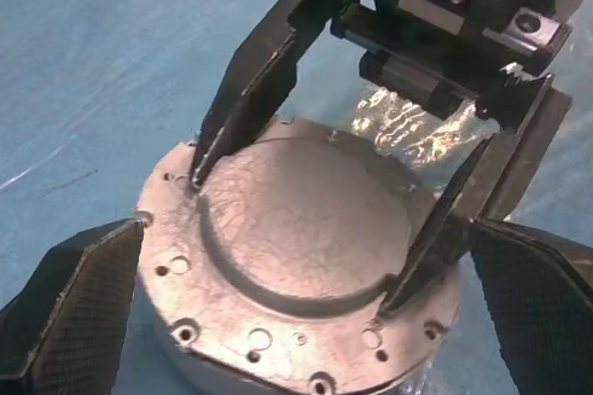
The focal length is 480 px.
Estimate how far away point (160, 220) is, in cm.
13.3
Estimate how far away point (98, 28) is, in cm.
26.0
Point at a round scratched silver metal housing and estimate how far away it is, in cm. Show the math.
Location: (265, 263)
Opposite edges: (153, 306), (407, 248)
Size in the image = √((407 − 153)² + (306 − 248)²) = 261 px
Real size ≈ 6.7 cm
Distance = focal length × real size ÷ size in the image = 480 × 6.7 ÷ 261 = 12.3 cm
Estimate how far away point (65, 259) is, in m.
0.075
